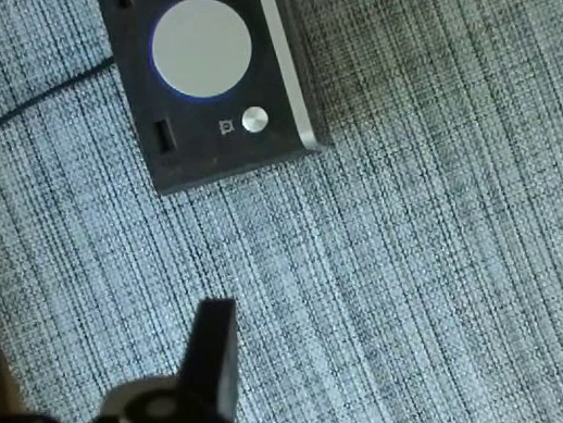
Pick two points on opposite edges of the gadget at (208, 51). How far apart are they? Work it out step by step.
True span ~ 7.0 cm
Edges: (120, 77), (288, 28)
Span in pixels = sqrt((288 - 120)**2 + (77 - 28)**2) = 175 px
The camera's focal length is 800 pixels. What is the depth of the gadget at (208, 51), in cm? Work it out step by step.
Depth = focal length * true span / span in pixels = 800 * 7.0 / 175 = 32.0 cm
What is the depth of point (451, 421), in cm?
39.7
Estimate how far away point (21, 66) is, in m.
0.378
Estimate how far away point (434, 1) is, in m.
0.396
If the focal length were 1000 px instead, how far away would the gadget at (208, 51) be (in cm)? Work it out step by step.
Depth = focal length * true span / span in pixels = 1000 * 7.0 / 175 = 40.0 cm
